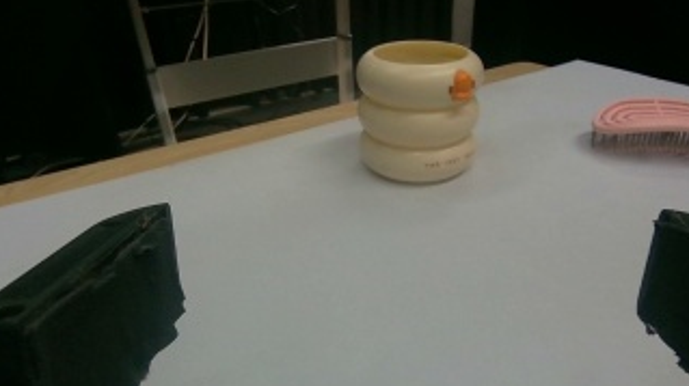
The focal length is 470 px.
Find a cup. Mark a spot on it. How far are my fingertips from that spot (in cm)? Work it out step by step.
Where the fingertips would meet: pixel (405, 238), depth ≈ 11.4 cm
Cup: pixel (422, 111), depth ≈ 36.0 cm
Forward = object depth - fingertip depth = 36.0 - 11.4 = 24.6 cm
Right of the fingertips ≈ 3.4 cm
Down from the fingertips ≈ -8.1 cm
Straight-line distance = sqrt(forward^2 + right^2 + down^2) = sqrt(24.6^2 + 3.4^2 + (-8.1)^2) = 26.1 cm
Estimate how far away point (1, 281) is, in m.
0.30
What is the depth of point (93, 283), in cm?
6.2
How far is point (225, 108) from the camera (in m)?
2.20
